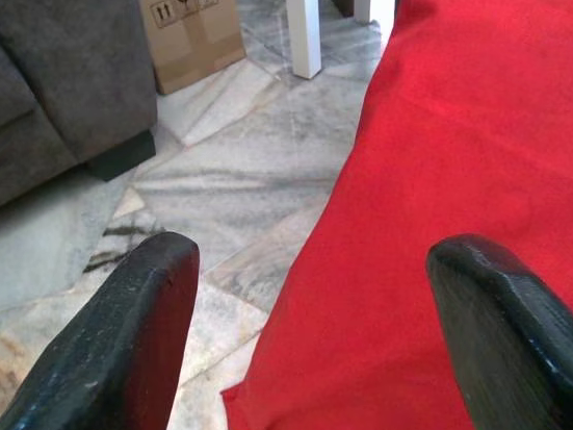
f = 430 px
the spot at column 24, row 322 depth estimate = 65.7 centimeters
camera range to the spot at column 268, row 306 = 63.3 centimeters
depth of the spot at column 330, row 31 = 106.3 centimeters
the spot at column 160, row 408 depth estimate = 7.3 centimeters
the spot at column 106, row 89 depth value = 69.4 centimeters
